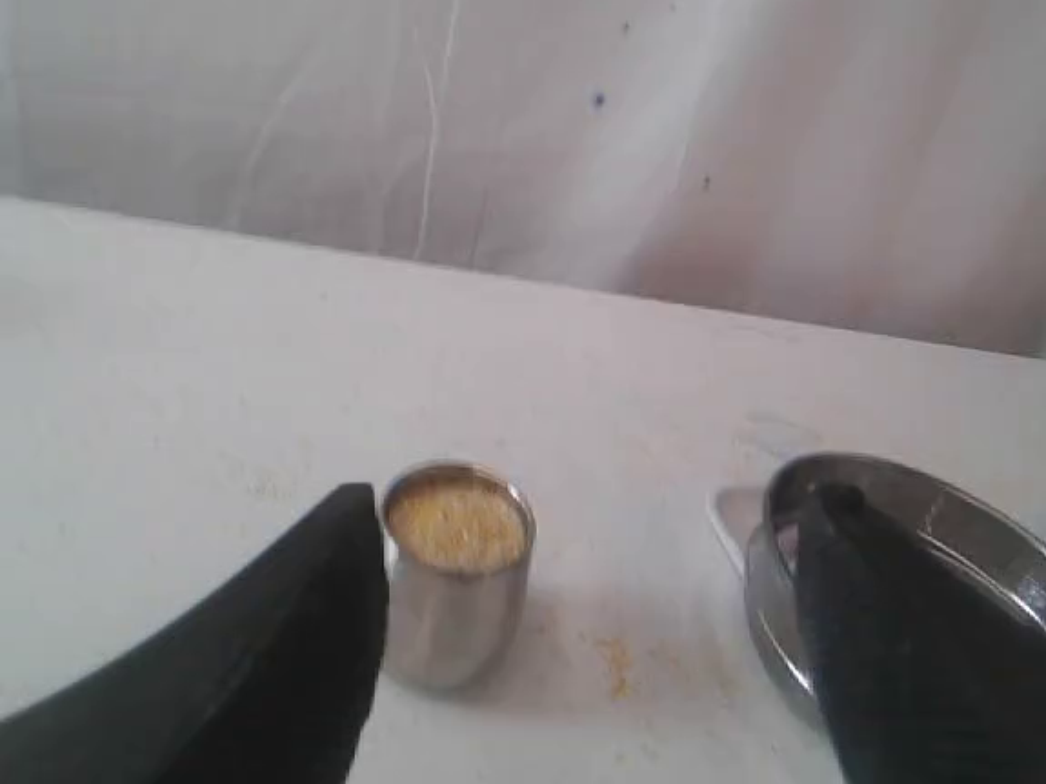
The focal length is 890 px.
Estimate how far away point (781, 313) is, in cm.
88.5
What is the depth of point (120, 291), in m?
0.595
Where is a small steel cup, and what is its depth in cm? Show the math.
Location: (450, 619)
Edges: (457, 462), (457, 686)
Span in pixels = 686 - 462 = 224 px
Actual span ~ 9.4 cm
Distance from the camera = focal length * actual span / span in pixels = 890 * 9.4 / 224 = 37.3 cm
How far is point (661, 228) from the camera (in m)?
0.826
